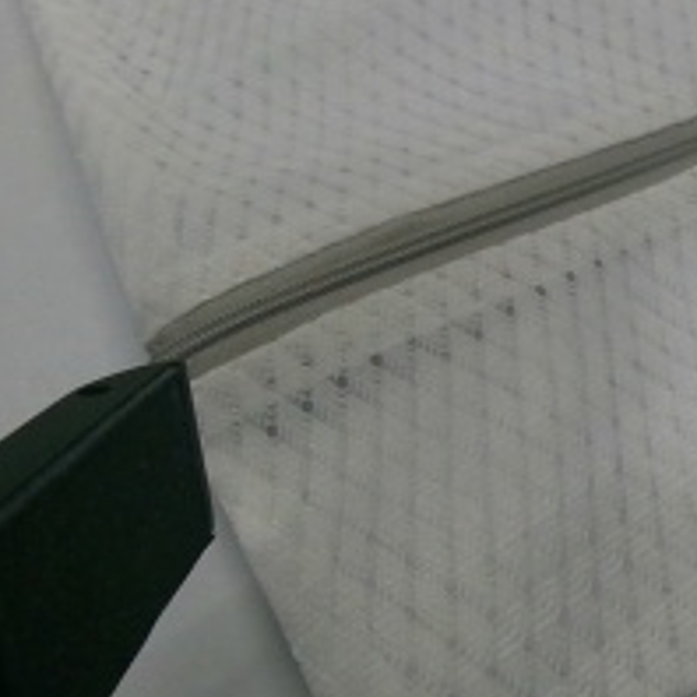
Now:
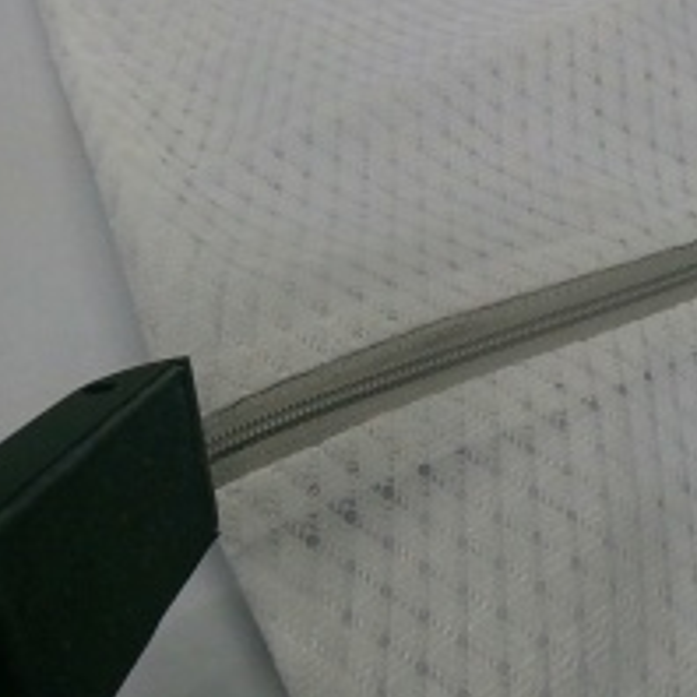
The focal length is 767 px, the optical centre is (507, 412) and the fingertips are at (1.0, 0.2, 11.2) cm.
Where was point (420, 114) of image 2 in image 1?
[374, 34]
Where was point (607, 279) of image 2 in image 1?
[556, 175]
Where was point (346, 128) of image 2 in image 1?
[302, 54]
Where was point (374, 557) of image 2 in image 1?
[330, 442]
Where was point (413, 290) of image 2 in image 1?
[364, 196]
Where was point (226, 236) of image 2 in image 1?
[187, 160]
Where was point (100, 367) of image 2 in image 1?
[81, 303]
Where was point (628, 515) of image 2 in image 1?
[575, 392]
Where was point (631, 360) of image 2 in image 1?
[581, 248]
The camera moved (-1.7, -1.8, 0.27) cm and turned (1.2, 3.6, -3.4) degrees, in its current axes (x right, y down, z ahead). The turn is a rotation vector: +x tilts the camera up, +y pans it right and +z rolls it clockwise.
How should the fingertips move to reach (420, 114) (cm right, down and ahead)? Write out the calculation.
In image 1: (374, 34)
Lens distortion: small
With the camera's turn undone = (374, 34) rotated by (-1.2, -3.6, 3.4) degrees = (348, 41)
Disparity in y = 41 − 114 = -73 px
Pixels from centre = 41 − 412 = -371 px
Depth = (focal length × move down − pixels from centre × move ahead) / disparity = (767 × (-1.8) − (-371) × 0.27) / (-73) = (-1380.6 − (-100.17)) / (-73) = -1280.43 / (-73) = 17.5 cm
Right of the camera = (x − centre x) × depth / focal length = (420 − 507) × 17.5 / 767 = -2.0 cm
Down from the camera = (y − centre y) × depth / focal length = (114 − 412) × 17.5 / 767 = -6.8 cm
Offset = (right, down, depth) − fingertips = (-2.0, -6.8, 17.5) − (1.0, 0.2, 11.2) = (-3.0, -7.0, 6.3) cm
Between the fingers? no
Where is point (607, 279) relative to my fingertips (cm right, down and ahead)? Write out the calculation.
In image 1: (556, 175)
Lens distortion: small
With the camera's turn undone = (556, 175) rotated by (-1.2, -3.6, 3.4) degrees = (521, 195)
Disparity in x = 521 − 607 = -86 px
Pixels from centre = 521 − 507 = 14 px
Depth = (focal length × move right − pixels from centre × move ahead) / disparity = (767 × (-1.7) − 14 × 0.27) / (-86) = (-1303.9 − 3.78) / (-86) = -1307.68 / (-86) = 15.2 cm
Right of the camera = (x − centre x) × depth / focal length = (607 − 507) × 15.2 / 767 = 2.0 cm
Down from the camera = (y − centre y) × depth / focal length = (279 − 412) × 15.2 / 767 = -2.6 cm
Offset = (right, down, depth) − fingertips = (2.0, -2.6, 15.2) − (1.0, 0.2, 11.2) = (1.0, -2.8, 4.0) cm
Between the fingers? no
